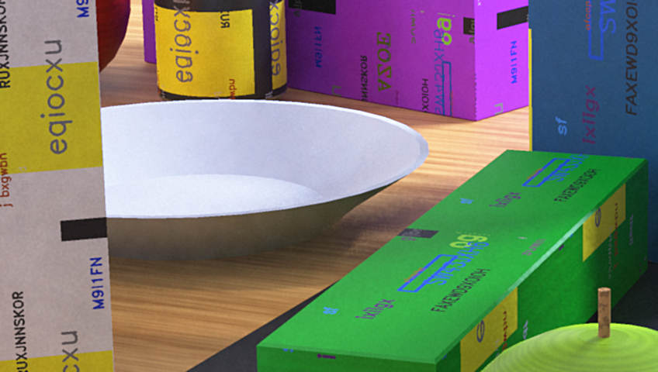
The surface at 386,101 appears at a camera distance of 40 inches.
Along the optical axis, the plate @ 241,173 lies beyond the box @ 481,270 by 9 inches.
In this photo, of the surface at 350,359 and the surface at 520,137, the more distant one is the surface at 520,137.
